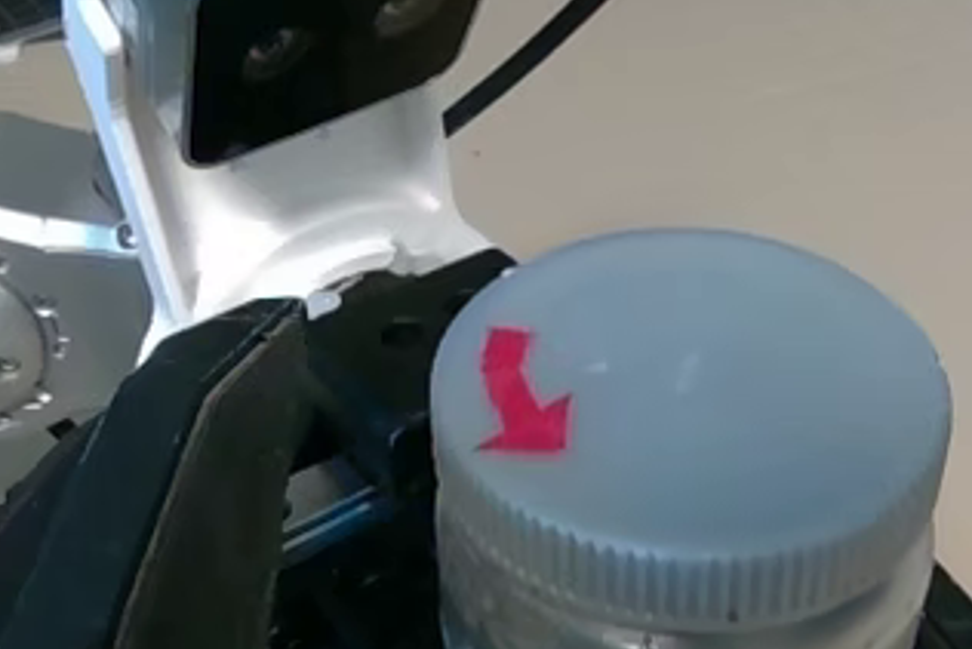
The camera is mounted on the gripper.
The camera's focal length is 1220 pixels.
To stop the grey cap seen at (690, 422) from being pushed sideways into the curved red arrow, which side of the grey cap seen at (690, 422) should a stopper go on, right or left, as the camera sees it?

left

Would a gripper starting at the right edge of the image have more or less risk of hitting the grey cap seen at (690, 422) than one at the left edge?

more

